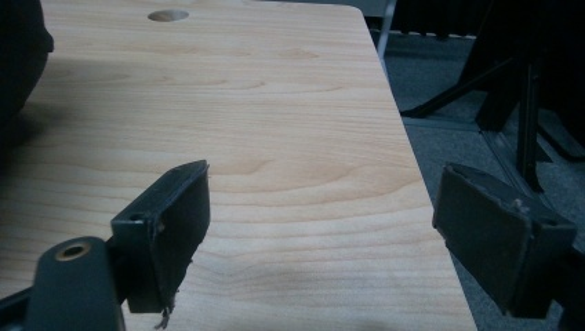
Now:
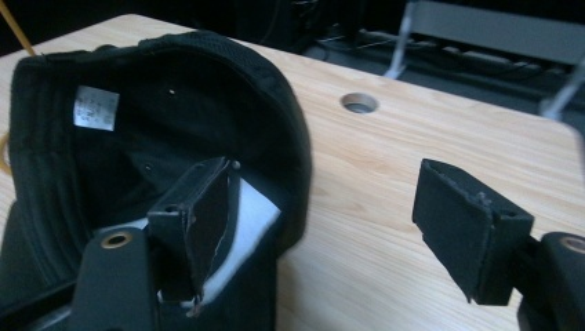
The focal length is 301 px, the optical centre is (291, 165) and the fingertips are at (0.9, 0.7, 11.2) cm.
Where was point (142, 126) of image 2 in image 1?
out of view
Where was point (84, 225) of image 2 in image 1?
out of view
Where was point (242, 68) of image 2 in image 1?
out of view
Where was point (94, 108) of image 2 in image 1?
out of view
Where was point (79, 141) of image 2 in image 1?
out of view
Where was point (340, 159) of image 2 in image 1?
[145, 52]
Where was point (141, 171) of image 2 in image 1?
out of view
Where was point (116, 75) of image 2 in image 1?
out of view
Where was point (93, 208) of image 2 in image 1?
out of view
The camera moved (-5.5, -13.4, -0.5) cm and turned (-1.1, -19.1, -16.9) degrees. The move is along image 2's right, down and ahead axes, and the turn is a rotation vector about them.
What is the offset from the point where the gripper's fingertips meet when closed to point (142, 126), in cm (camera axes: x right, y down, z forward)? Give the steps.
Same point in image 1: out of view, so can't triangulate
Depth ≈ 24.3 cm
Right of the camera = (x - centre x) * depth / focal length = (142 - 291) * 24.3 / 301 = -12.0 cm
Down from the camera = (y - centre y) * depth / focal length = (126 - 165) * 24.3 / 301 = -3.1 cm
Offset = (right, down, depth) - fingertips = (-12.0, -3.1, 24.3) - (0.9, 0.7, 11.2) = (-12.9, -3.8, 13.1) cm
Between the fingers? no
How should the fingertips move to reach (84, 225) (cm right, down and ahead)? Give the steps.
Same point in image 1: out of view, so can't triangulate
Depth ≈ 20.8 cm
Right of the camera ≈ -14.5 cm
Down from the camera ≈ 4.2 cm
Offset = (right, down, depth) - fingertips = (-14.5, 4.2, 20.8) - (0.9, 0.7, 11.2) = (-15.4, 3.5, 9.6) cm
Between the fingers? no
